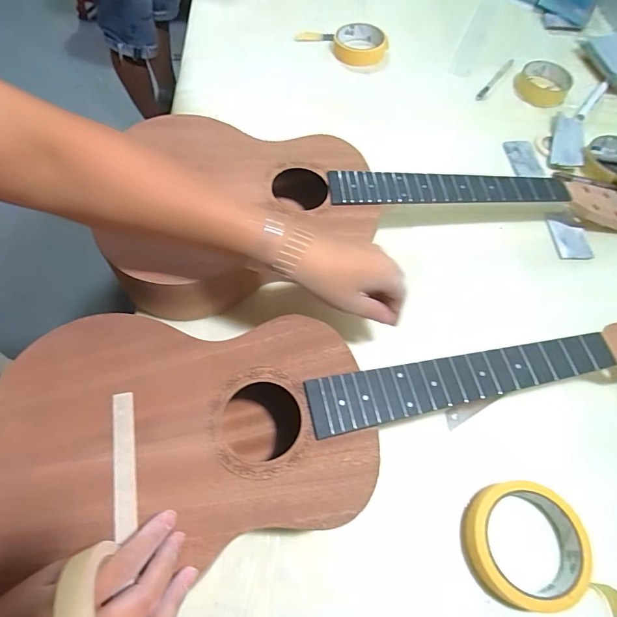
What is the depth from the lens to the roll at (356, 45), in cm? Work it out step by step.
Opposite edges: (332, 45), (388, 45)
Physical span across the line of sight ≈ 9.3 cm
Span in pixels = 388 - 332 = 56 px
Focal length ≈ 410 px
Depth = focal length × physical span / span in pixels = 410 × 9.3 / 56 = 68.1 cm
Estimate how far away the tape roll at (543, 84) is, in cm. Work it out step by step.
Opposite edges: (513, 83), (572, 83)
Physical span across the line of sight ≈ 9.3 cm
Span in pixels = 572 - 513 = 59 px
Depth = focal length × physical span / span in pixels = 410 × 9.3 / 59 = 64.6 cm
